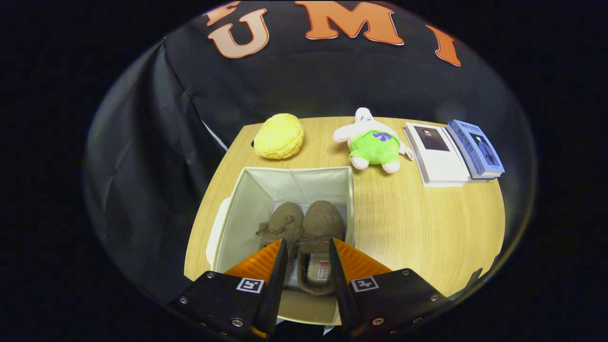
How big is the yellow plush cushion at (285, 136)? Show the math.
Real size ≈ 14.9 cm
Edge pixels: (254, 136), (304, 136)
Apparent size = 304 − 254 = 50 px
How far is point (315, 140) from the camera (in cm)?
51.8
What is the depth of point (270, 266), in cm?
9.4
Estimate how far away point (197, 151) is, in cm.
75.0
